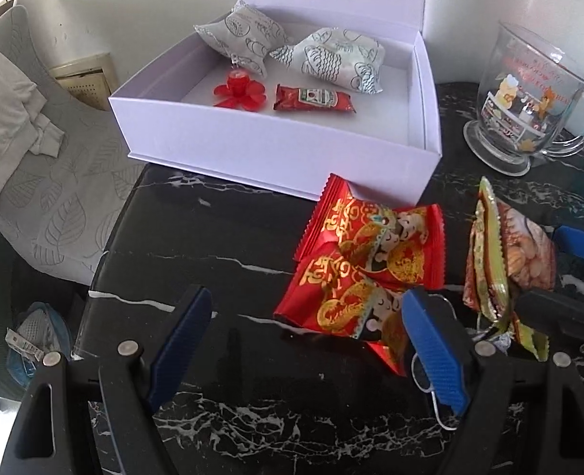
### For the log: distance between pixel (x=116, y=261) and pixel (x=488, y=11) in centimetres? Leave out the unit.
42.3

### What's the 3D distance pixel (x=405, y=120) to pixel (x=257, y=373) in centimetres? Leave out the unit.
23.1

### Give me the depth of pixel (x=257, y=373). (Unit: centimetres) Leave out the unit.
13.7

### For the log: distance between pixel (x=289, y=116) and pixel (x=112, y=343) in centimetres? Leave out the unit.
21.5

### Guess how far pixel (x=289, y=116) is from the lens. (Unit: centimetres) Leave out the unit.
23.2

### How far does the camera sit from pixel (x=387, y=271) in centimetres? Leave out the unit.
15.4

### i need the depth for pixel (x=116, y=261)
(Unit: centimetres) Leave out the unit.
16.8

